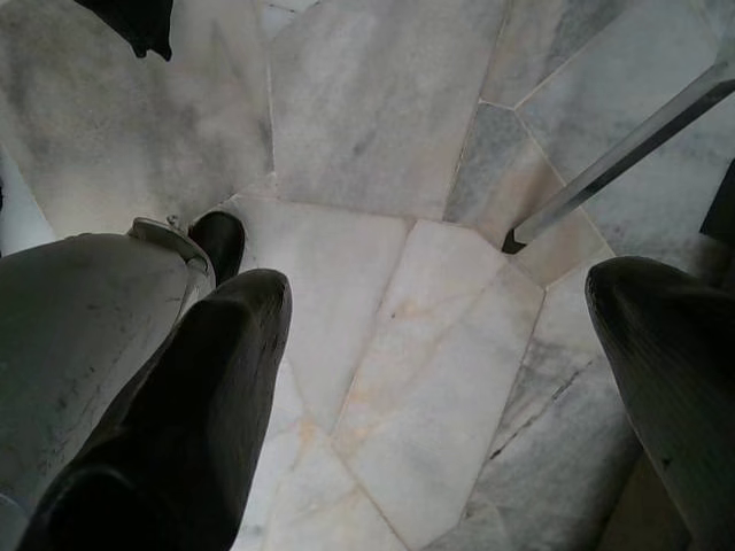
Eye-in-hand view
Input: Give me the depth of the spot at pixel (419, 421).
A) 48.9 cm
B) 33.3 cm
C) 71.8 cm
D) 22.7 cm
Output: C
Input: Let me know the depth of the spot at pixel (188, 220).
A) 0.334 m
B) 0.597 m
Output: B
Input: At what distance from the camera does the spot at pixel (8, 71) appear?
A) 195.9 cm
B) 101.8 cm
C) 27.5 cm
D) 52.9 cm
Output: D
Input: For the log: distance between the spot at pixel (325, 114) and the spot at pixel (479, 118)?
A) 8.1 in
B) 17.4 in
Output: A
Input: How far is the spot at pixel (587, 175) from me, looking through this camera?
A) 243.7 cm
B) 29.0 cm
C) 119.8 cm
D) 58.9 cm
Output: D
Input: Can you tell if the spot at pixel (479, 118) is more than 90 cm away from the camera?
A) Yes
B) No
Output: B
